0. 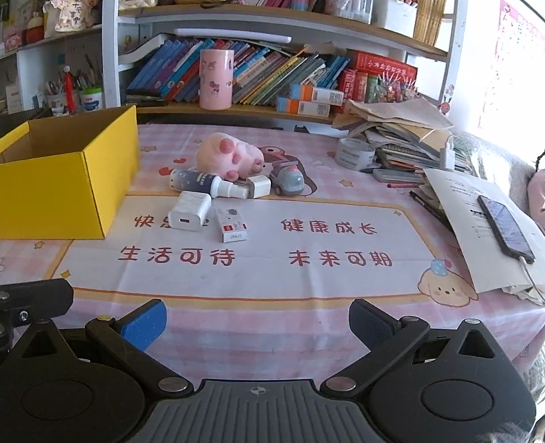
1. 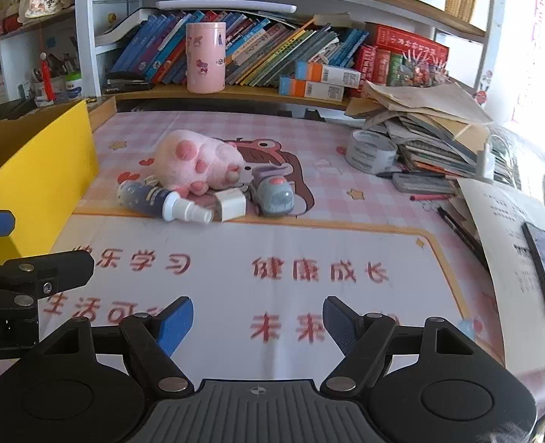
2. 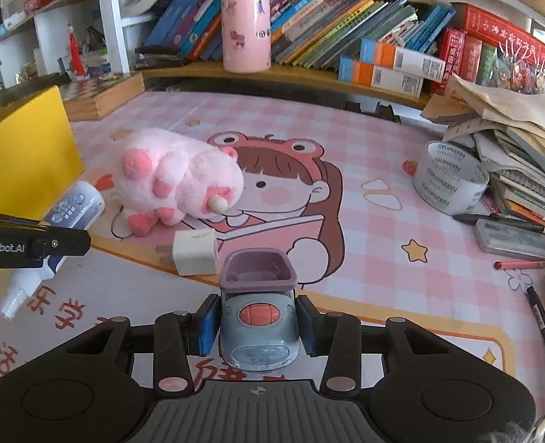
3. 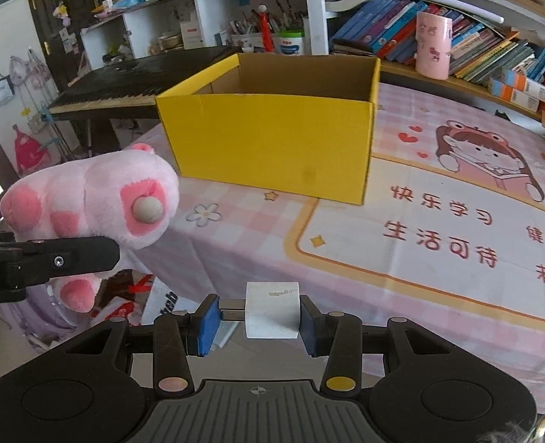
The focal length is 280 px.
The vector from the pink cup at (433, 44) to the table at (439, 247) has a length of 0.520 m.
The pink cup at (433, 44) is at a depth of 0.473 m.
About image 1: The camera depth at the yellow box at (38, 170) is 0.215 m.
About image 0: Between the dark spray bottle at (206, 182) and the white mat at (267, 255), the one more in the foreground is the white mat.
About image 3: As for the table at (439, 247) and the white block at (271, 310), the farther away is the table.
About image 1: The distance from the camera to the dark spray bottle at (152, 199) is 0.280 m.
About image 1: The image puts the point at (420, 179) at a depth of 0.416 m.
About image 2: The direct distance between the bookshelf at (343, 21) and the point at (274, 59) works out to 0.154 m.
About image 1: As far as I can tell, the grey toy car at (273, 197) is 0.301 m from the camera.
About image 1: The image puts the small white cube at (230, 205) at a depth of 0.297 m.
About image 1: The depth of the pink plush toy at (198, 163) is 0.298 m.
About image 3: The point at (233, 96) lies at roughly 0.253 m from the camera.
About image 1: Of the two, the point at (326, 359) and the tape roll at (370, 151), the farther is the tape roll at (370, 151).
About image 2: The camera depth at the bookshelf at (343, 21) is 0.397 m.
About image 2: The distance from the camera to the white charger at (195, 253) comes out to 0.179 m.
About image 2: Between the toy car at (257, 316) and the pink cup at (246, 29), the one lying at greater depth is the pink cup.
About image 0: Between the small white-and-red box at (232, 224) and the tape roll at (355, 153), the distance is 0.328 m.
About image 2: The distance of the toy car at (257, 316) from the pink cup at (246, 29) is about 0.445 m.
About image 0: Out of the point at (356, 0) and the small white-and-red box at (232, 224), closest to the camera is the small white-and-red box at (232, 224).
